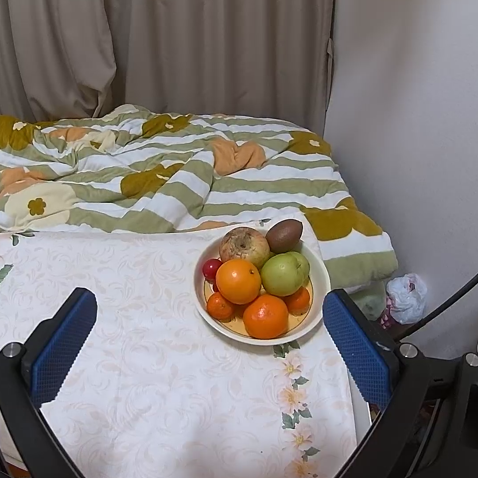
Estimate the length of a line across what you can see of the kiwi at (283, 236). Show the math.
Real span ≈ 5.7 cm
Endpoints: (267, 243), (302, 229)
Apparent span = √((302 − 267)² + (243 − 229)²) = 38 px
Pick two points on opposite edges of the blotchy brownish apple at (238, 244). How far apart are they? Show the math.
Real span ≈ 7.2 cm
Endpoints: (221, 241), (270, 252)
Apparent span = √((270 − 221)² + (252 − 241)²) = 50 px
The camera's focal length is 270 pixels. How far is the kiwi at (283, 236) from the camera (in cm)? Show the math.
Depth = focal length × real span / apparent span = 270 × 5.7 / 38 = 40.5 cm
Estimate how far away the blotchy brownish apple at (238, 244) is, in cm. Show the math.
Depth = focal length × real span / apparent span = 270 × 7.2 / 50 = 38.9 cm
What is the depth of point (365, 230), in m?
0.584
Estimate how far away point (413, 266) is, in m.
0.677
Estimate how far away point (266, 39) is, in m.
1.143
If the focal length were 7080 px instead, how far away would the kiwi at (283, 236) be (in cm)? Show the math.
Depth = focal length × real span / apparent span = 7080 × 5.7 / 38 = 1062.0 cm
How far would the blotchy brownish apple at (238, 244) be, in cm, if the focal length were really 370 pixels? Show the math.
Depth = focal length × real span / apparent span = 370 × 7.2 / 50 = 53.3 cm
